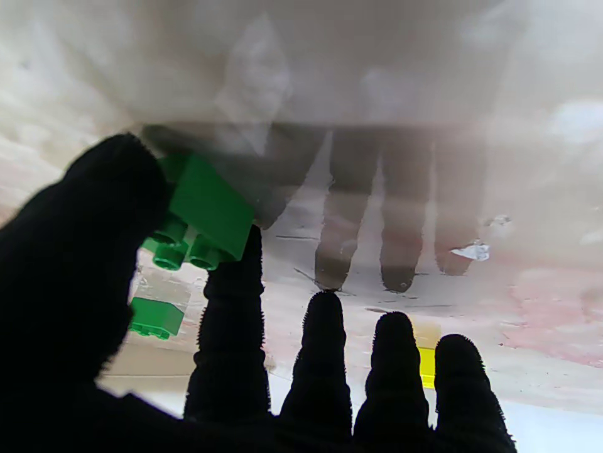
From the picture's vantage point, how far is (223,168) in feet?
0.33

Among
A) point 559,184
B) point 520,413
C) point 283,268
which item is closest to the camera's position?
point 559,184

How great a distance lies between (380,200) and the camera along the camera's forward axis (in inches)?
4.04

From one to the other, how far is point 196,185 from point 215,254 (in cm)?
2.2

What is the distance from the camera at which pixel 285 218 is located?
12.0 centimetres

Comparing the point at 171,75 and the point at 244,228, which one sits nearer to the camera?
the point at 171,75

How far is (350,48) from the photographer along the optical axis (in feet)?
0.21

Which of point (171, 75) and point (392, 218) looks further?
point (392, 218)

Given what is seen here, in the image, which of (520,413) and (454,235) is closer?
(454,235)

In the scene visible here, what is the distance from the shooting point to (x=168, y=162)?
0.10 meters

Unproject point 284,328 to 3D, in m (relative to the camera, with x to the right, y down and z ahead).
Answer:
(-0.014, 0.083, 0.278)

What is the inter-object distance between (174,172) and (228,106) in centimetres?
2.4

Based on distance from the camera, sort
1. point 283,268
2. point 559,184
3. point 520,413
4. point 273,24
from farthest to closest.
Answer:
point 520,413 > point 283,268 > point 559,184 > point 273,24

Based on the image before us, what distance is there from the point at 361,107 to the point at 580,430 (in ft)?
1.75

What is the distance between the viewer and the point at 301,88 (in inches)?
2.85

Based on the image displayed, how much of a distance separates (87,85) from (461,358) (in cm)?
14.3

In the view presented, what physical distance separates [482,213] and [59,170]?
5.46 inches

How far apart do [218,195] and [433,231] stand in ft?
0.23

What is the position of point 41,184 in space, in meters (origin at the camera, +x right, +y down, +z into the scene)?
(-0.098, -0.016, 0.128)

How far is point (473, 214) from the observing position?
3.99 inches

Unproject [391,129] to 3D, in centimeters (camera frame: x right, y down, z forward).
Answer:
(2.0, -2.2, 7.8)

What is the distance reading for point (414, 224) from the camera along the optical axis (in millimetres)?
111

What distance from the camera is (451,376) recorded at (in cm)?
12.0
